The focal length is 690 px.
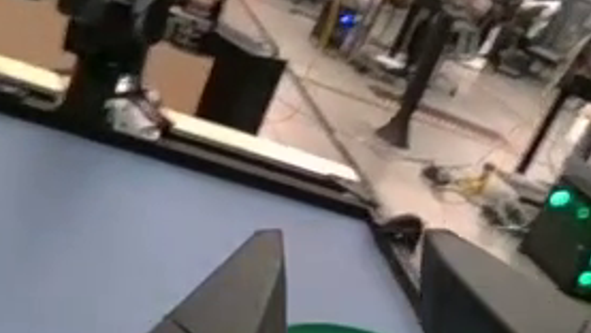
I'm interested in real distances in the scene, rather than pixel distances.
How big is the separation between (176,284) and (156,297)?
0.03 metres

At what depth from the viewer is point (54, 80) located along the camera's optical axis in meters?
0.88

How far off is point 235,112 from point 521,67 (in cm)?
335.1

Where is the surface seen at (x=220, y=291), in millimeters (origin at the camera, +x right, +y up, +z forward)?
(-9, -15, 82)

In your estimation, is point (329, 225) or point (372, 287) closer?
point (372, 287)

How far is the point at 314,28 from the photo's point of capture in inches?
235.11

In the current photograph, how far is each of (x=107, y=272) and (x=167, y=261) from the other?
0.210ft

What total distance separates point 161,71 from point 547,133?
3798 mm

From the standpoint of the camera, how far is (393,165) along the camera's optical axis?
4770 millimetres

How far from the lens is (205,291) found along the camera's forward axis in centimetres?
8.3

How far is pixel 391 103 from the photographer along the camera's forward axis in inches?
229.36

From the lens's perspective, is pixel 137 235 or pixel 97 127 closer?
pixel 137 235

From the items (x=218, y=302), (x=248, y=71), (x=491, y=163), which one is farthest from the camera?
(x=491, y=163)

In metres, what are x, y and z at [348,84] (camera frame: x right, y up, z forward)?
(0.440, 0.682, 5.792)

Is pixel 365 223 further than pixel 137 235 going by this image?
Yes

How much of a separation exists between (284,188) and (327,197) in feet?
0.19

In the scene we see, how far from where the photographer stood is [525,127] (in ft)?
18.32

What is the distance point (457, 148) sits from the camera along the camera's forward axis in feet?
18.18

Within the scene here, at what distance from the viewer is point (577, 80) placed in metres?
4.67

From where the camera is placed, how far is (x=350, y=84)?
580.8 centimetres

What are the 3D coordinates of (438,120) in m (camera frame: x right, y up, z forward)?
(1.202, 0.387, 5.896)

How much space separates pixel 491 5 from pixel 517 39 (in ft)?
1.16

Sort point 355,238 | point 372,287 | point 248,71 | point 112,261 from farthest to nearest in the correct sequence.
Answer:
point 248,71
point 355,238
point 372,287
point 112,261
